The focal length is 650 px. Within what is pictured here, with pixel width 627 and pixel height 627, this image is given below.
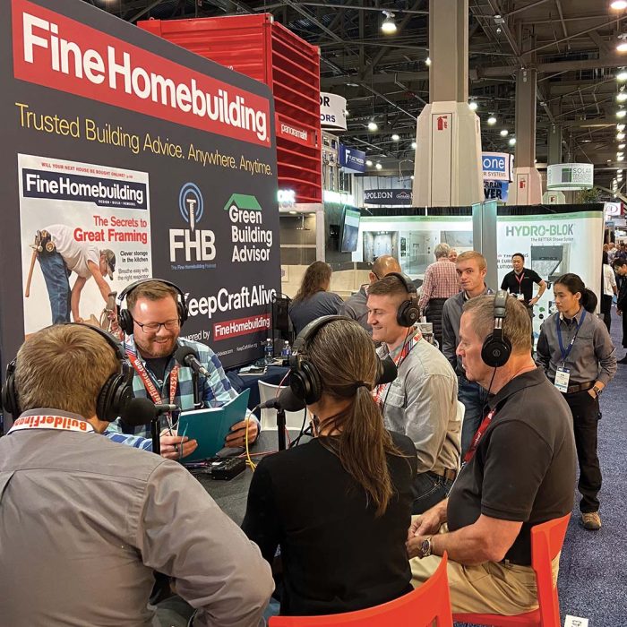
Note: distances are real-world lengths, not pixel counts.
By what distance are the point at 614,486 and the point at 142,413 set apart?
12.6 feet

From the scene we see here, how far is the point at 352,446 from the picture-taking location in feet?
4.77

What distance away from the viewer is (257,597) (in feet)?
4.00

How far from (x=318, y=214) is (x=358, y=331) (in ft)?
15.7

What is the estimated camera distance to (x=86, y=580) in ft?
3.76

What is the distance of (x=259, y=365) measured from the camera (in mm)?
4328

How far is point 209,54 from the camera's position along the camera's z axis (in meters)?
4.68

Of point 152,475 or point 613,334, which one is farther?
point 613,334

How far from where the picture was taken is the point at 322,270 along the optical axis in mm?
5387

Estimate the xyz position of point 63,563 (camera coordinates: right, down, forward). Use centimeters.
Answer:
(-44, 44, 113)

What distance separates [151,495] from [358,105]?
20.4m

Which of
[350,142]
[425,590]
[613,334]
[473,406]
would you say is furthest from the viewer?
[350,142]

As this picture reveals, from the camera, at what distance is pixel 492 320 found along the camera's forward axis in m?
2.02

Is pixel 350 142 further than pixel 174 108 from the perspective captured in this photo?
Yes

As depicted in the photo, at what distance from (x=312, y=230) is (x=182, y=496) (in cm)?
538

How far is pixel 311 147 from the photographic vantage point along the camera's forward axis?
589 cm

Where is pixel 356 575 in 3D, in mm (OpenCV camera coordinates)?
(96, 578, 1431)

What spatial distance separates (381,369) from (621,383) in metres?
7.03

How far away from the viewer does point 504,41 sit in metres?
14.3

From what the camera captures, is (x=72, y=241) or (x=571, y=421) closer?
(x=571, y=421)

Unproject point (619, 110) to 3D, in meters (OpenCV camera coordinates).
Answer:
(10.01, -6.64, 21.22)

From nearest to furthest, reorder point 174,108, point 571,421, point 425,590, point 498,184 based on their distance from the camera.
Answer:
point 425,590
point 571,421
point 174,108
point 498,184

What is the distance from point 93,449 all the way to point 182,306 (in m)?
1.51
